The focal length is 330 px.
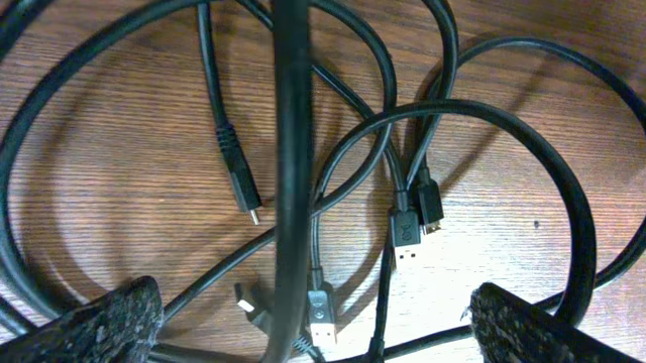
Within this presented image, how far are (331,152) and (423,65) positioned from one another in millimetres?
67

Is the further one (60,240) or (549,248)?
(549,248)

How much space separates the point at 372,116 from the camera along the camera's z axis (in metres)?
0.158

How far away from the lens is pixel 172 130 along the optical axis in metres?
0.144

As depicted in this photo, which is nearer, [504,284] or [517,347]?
[517,347]

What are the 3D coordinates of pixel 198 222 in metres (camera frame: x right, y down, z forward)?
(-0.059, 0.019, 0.152)

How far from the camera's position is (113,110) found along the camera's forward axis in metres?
0.137

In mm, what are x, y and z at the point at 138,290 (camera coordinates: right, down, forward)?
(-48, 28, 84)

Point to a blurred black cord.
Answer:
(293, 150)

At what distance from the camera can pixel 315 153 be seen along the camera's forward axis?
0.162m

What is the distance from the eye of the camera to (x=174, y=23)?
5.42 inches

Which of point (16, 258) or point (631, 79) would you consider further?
point (631, 79)

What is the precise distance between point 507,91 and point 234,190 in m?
0.158

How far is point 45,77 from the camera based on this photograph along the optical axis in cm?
12.8

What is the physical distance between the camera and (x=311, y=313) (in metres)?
0.168

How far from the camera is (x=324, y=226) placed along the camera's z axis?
0.553ft

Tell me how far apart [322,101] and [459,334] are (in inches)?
6.31

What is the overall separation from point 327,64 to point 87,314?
132mm
